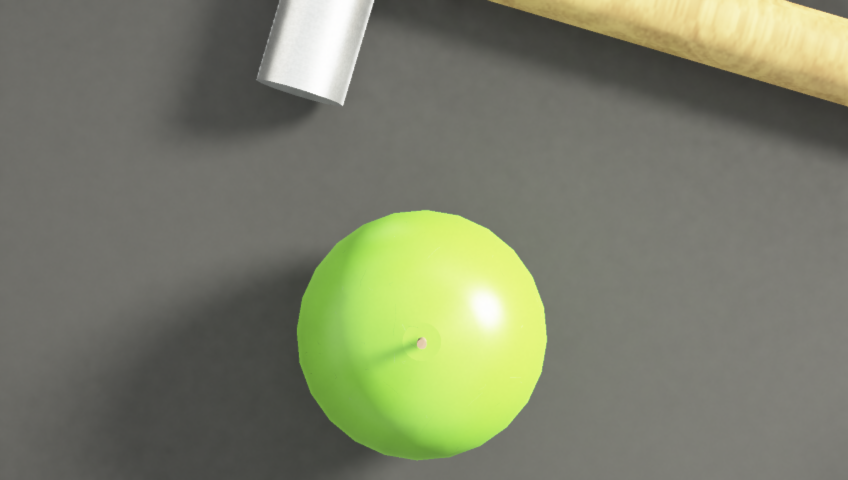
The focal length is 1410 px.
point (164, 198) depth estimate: 0.435 metres.
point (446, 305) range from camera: 0.371 metres.
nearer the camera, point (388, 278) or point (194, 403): Point (388, 278).
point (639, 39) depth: 0.418 metres.
